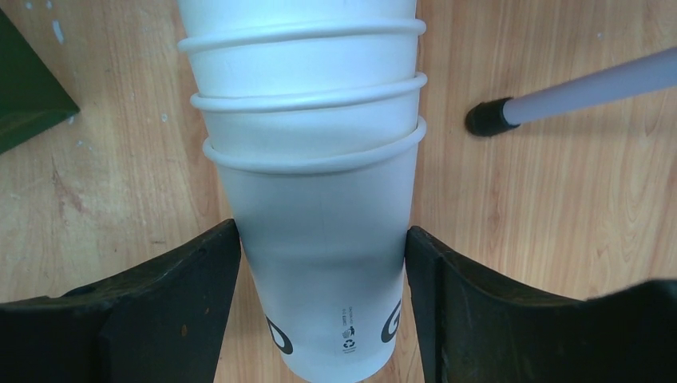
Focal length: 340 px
viewer distance to the surface at <290, 75>	94mm
more remote of the surface at <588, 56> and the surface at <133, 177>	the surface at <588, 56>
the surface at <503, 341> camera range	60mm
camera depth of the surface at <144, 205>	173mm
the surface at <567, 108> depth	148mm
